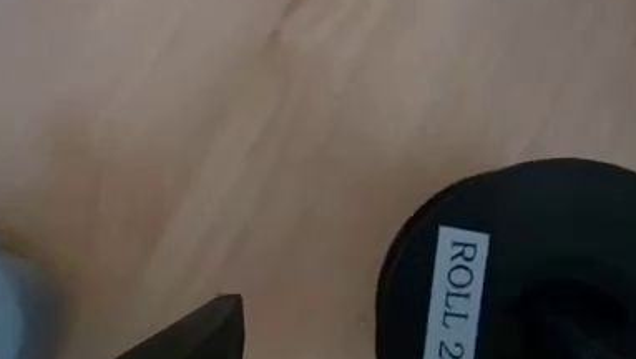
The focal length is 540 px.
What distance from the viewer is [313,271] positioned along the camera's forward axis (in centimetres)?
13.2

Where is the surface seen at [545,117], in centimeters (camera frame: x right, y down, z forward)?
(5.4, -1.5, 12.7)

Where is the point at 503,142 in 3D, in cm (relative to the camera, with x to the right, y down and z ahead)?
(4.4, -0.9, 12.7)

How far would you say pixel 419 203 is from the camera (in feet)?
0.423

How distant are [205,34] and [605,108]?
3.84 inches

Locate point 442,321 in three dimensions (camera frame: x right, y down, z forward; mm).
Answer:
(23, 26, 98)

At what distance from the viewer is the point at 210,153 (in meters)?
0.136

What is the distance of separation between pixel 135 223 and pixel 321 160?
0.163 ft

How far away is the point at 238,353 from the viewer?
0.100m

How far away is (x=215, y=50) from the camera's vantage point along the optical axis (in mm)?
136

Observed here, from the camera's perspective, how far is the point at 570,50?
0.126 metres

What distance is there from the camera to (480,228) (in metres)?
0.098

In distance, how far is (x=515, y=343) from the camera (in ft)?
0.315

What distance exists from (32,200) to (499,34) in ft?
0.405

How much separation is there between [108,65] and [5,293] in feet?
0.196

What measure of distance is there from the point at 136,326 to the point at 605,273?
0.109 m

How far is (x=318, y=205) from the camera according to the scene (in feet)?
0.433

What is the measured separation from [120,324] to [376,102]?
0.281ft

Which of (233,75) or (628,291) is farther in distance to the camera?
(233,75)

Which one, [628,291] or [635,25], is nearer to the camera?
[628,291]

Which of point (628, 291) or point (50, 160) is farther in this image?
point (50, 160)
